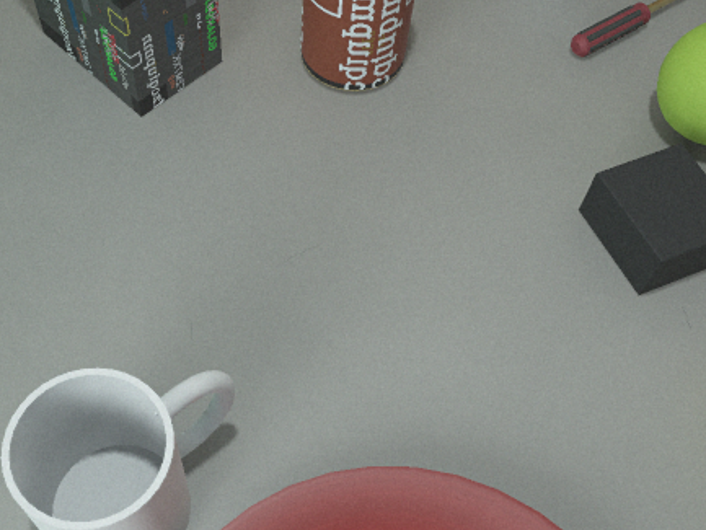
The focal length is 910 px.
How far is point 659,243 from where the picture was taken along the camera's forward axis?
1.588 feet

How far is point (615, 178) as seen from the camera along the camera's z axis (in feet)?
1.66

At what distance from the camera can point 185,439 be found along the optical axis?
0.42 m

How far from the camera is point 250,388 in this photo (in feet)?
1.51

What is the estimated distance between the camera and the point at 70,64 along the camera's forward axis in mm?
570

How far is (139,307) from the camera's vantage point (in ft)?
1.58

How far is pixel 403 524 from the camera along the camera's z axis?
0.42m
